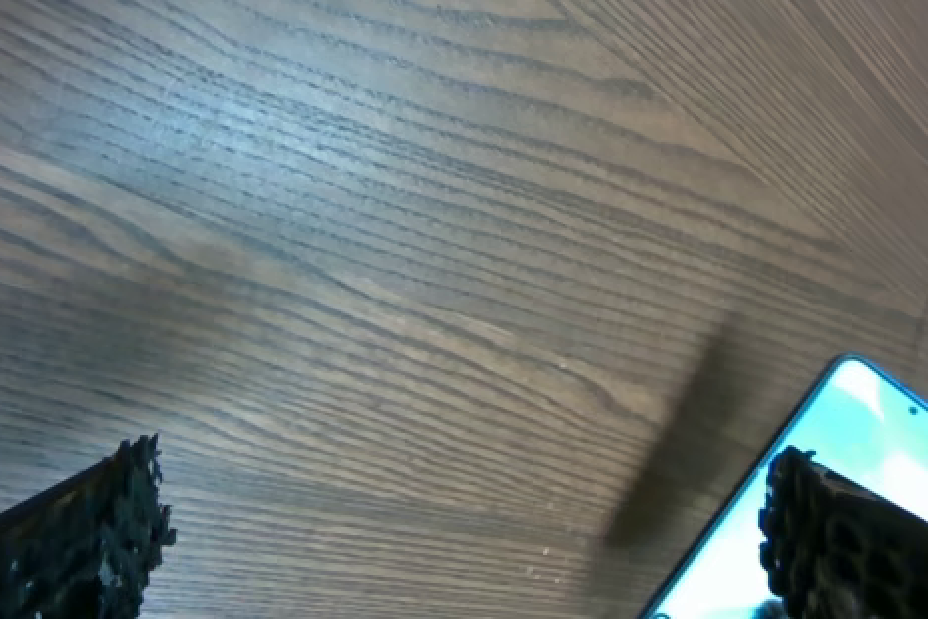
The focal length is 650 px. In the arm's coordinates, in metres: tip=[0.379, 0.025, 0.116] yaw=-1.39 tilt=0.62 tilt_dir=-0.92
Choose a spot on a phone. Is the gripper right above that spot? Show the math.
Phone: pixel (875, 432)
Spot straight below the gripper: (248, 301)
Error right in the picture: about 0.248 m
Error up in the picture: about -0.075 m
Picture right, in the arm's axes = (cos(yaw), sin(yaw)) = (cos(-1.39), sin(-1.39)) = (0.180, -0.984)
Picture up, in the arm's axes = (-sin(yaw), cos(yaw)) = (0.984, 0.180)
Move = error right * picture right + error up * picture up = 0.248 * (0.180, -0.984) + (-0.075) * (0.984, 0.180) = (-0.029, -0.258) m
New position = tip + move = (0.379, 0.025) + (-0.029, -0.258) = (0.350, -0.233) m
Length of the move = sqrt((-0.029)^2 + (-0.258)^2) = 0.260 m
Lined up (within 0.02 m)? 0.260 >= 0.02, so no
